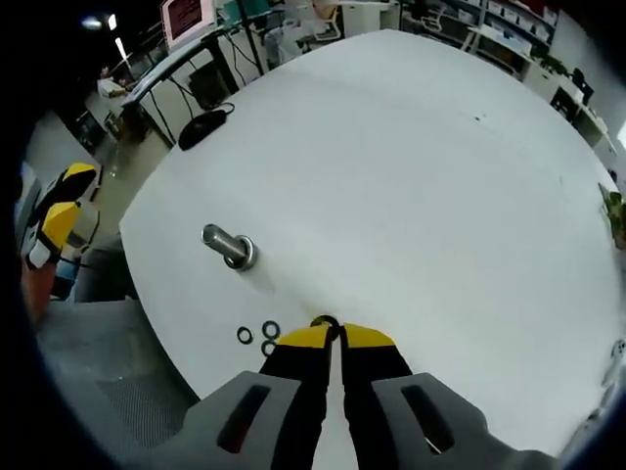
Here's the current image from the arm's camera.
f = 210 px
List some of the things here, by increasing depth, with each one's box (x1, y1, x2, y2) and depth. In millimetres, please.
- metal bolt: [201, 224, 257, 271], 187 mm
- black computer mouse: [178, 110, 227, 151], 299 mm

